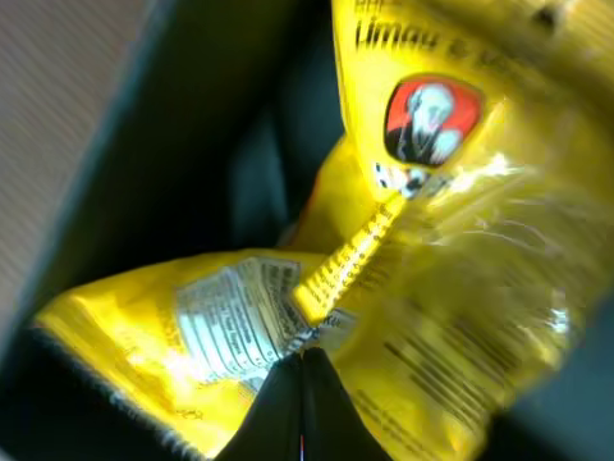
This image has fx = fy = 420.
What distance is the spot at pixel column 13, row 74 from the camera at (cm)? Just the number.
15.4
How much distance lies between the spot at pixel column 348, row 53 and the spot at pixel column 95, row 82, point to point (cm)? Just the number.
10.0
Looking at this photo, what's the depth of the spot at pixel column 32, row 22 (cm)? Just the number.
14.5
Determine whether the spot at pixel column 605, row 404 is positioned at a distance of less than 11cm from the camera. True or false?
False
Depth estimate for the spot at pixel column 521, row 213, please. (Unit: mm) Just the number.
107
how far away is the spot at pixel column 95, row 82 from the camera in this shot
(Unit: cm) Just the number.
14.7
